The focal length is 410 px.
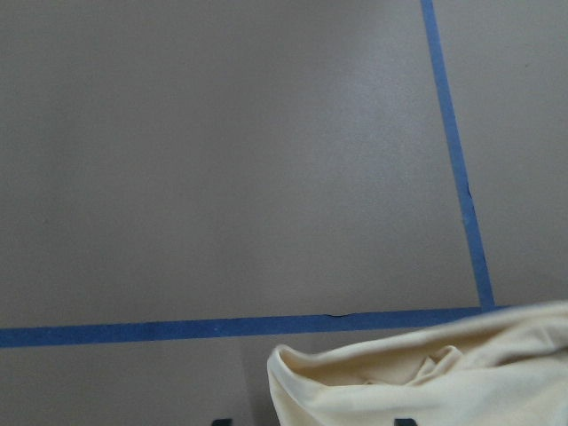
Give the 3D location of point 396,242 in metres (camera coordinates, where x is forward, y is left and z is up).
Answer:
(0.264, -0.072, -0.017)

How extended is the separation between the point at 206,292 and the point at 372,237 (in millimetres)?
109

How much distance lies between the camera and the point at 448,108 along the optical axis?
29.9 centimetres

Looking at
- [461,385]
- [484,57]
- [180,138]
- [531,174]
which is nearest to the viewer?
[461,385]

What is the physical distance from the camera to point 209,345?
0.233 metres

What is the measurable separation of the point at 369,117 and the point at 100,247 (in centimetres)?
19.5

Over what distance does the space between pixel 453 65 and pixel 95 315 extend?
300 mm

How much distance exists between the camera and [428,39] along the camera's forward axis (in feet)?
1.039

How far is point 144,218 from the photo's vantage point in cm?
25.1

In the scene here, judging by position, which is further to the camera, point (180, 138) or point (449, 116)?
point (449, 116)

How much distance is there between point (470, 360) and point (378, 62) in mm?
211

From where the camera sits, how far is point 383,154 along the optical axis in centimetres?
28.2

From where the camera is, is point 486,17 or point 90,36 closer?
point 90,36

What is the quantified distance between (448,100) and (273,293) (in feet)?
0.622

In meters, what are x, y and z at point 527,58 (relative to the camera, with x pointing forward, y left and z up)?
(0.322, -0.190, 0.123)

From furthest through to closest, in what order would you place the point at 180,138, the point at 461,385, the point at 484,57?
the point at 484,57
the point at 180,138
the point at 461,385

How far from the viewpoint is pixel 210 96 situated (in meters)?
0.282

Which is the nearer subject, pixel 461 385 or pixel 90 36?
pixel 461 385

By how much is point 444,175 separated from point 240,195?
0.139 m

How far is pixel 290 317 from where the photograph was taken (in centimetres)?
24.3

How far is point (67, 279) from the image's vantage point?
0.235m

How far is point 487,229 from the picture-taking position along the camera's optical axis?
0.898 feet

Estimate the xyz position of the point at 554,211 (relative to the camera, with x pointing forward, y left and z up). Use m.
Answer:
(0.283, -0.185, 0.003)
